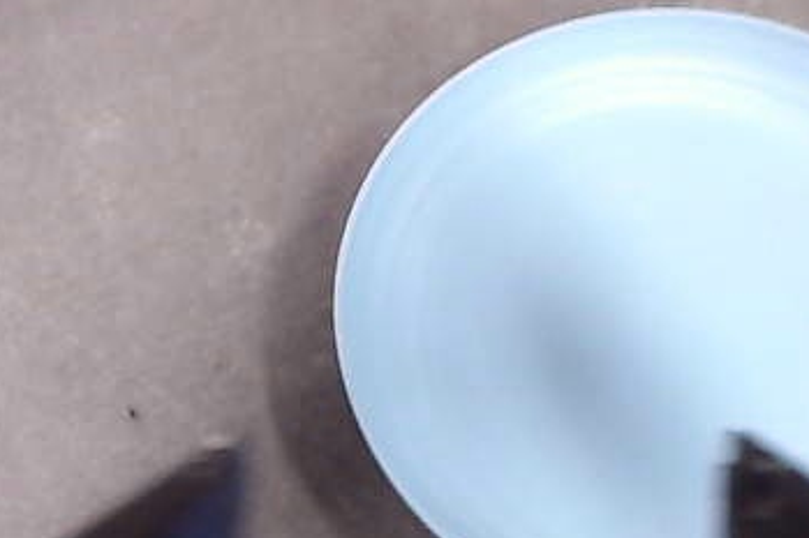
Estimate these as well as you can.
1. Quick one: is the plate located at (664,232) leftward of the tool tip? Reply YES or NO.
NO
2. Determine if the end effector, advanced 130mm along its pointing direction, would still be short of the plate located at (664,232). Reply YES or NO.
YES
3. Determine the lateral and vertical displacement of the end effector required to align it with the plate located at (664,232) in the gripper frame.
58mm right and 38mm down
